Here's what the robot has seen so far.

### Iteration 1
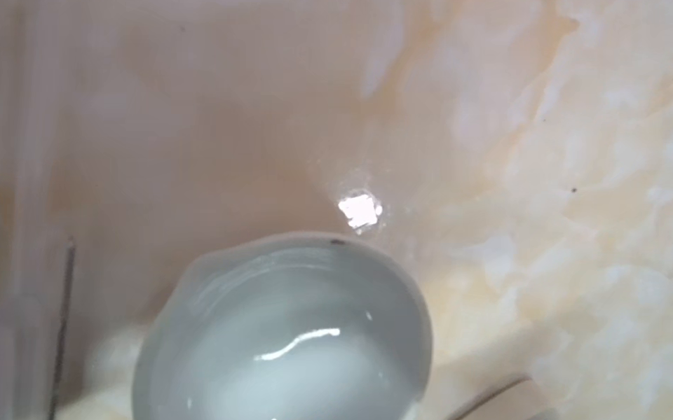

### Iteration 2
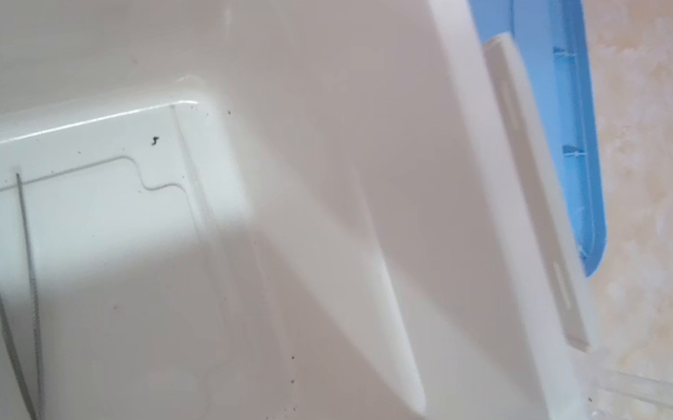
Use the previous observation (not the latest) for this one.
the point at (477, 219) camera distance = 134 millimeters
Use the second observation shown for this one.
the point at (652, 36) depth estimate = 448 millimeters
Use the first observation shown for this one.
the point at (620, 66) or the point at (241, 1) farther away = The point at (620, 66)
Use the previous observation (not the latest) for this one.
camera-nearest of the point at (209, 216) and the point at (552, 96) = The point at (209, 216)
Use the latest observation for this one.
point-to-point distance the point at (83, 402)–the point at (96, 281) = 55 millimeters
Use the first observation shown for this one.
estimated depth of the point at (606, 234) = 153 millimeters
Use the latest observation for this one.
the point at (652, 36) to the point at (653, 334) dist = 251 millimeters
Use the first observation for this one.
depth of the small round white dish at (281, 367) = 121 millimeters
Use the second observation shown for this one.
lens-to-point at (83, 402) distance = 225 millimeters
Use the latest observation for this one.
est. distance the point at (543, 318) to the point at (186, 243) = 184 millimeters
